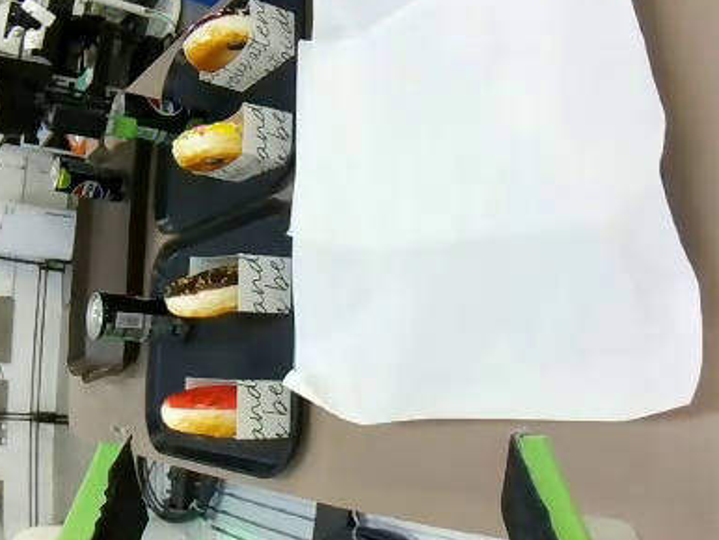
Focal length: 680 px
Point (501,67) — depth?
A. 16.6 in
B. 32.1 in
A
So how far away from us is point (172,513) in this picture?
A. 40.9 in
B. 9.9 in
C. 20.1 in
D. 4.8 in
A
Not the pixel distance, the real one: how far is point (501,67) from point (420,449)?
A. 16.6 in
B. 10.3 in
B
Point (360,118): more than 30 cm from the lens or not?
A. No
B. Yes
B
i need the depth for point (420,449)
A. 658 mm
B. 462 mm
B
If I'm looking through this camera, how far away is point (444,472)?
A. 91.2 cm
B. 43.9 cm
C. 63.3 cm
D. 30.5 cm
B
